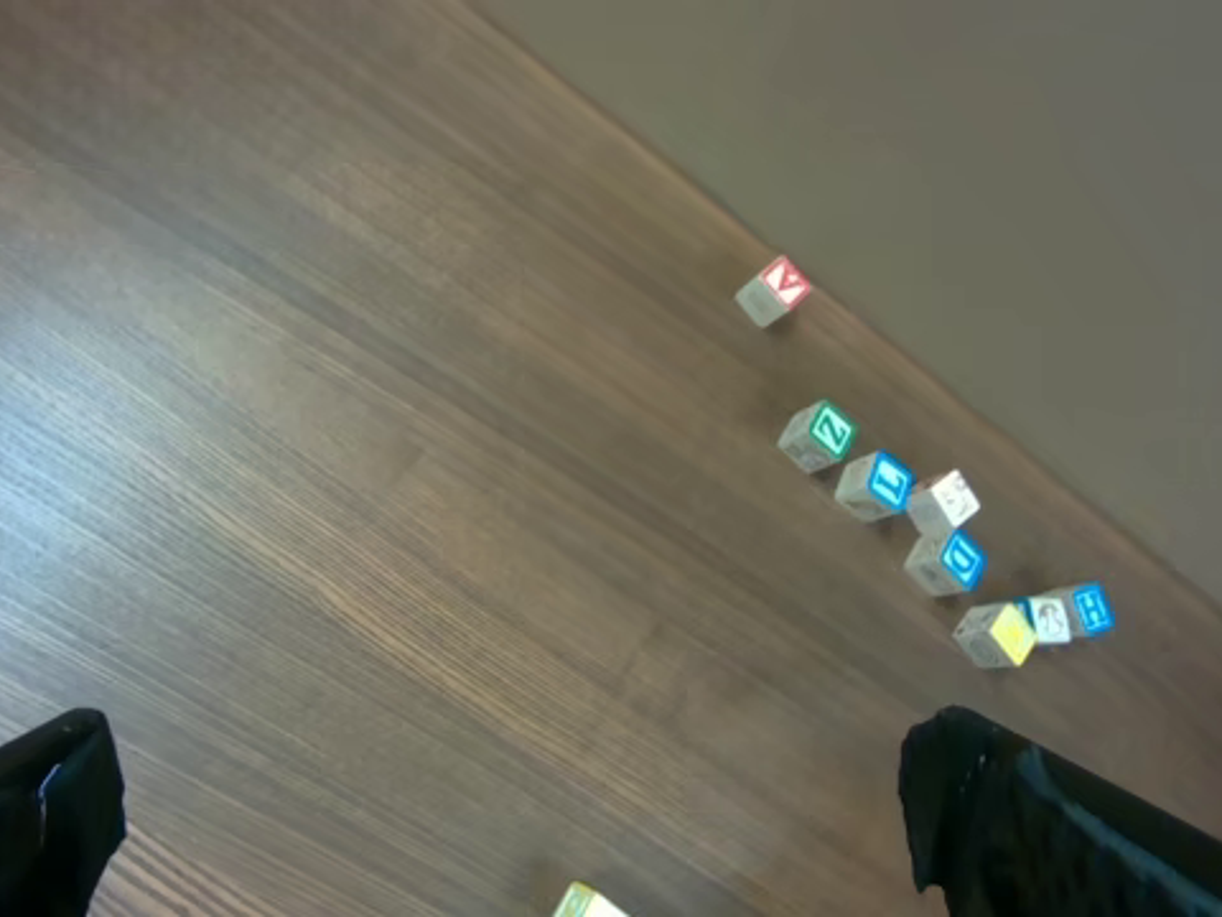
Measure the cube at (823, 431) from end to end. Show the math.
Real size: about 4.2 cm
Edges: (794, 461), (843, 413)
Size in the image = sqrt((843 - 794)^2 + (461 - 413)^2) = 69 px
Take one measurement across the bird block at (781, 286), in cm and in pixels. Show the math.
Real size: about 4.0 cm
Edges: (750, 313), (799, 272)
Size in the image = sqrt((799 - 750)^2 + (313 - 272)^2) = 64 px
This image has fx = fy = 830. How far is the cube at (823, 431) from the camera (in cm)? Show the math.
Depth = focal length * real size / size in the image = 830 * 4.2 / 69 = 50.5 cm
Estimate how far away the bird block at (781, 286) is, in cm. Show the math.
Depth = focal length * real size / size in the image = 830 * 4.0 / 64 = 51.9 cm
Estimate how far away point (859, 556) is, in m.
0.53
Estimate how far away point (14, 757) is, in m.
0.08
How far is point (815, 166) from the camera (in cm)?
52.1
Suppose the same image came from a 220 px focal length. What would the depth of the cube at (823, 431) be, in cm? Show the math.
Depth = focal length * real size / size in the image = 220 * 4.2 / 69 = 13.4 cm
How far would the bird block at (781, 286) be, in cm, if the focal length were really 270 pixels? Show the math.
Depth = focal length * real size / size in the image = 270 * 4.0 / 64 = 16.9 cm
